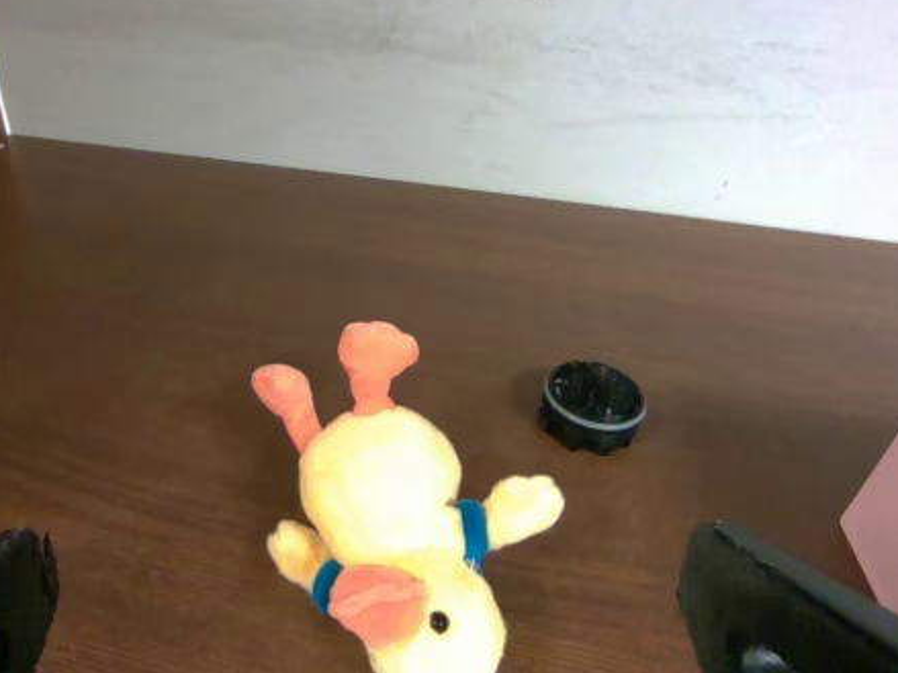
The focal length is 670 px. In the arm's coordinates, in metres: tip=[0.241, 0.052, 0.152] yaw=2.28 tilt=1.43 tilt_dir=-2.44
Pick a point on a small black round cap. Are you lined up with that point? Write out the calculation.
Small black round cap: at (596, 408)
Where the gripper would land, going straight down: below the image
Error right in the image ~ 0.125 m
Error up in the image ~ 0.207 m
Image right, in the arm's axes = (cos(yaw), sin(yaw)) = (cos(2.28), sin(2.28)) = (-0.651, 0.759)
Image up, in the arm's axes = (-sin(yaw), cos(yaw)) = (-0.759, -0.651)
Move = error right * image right + error up * image up = 0.125 * (-0.651, 0.759) + 0.207 * (-0.759, -0.651) = (-0.238, -0.040) m
New position = tip + move = (0.241, 0.052) + (-0.238, -0.040) = (0.003, 0.012) m
Distance to move = sqrt((-0.238)**2 + (-0.040)**2) = 0.241 m
Lined up (within 0.02 m)? 0.241 >= 0.02, so no
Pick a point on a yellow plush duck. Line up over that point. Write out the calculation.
Yellow plush duck: at (385, 565)
Where the gripper would land, going straight down: below the image
Error right in the image ~ 0.010 m
Error up in the image ~ 0.087 m
Image right, in the arm's axes = (cos(yaw), sin(yaw)) = (cos(2.28), sin(2.28)) = (-0.651, 0.759)
Image up, in the arm's axes = (-sin(yaw), cos(yaw)) = (-0.759, -0.651)
Move = error right * image right + error up * image up = 0.010 * (-0.651, 0.759) + 0.087 * (-0.759, -0.651) = (-0.073, -0.049) m
New position = tip + move = (0.241, 0.052) + (-0.073, -0.049) = (0.168, 0.003) m
Distance to move = sqrt((-0.073)**2 + (-0.049)**2) = 0.088 m
Lined up to begin with (within 0.02 m)? 0.088 >= 0.02, so no
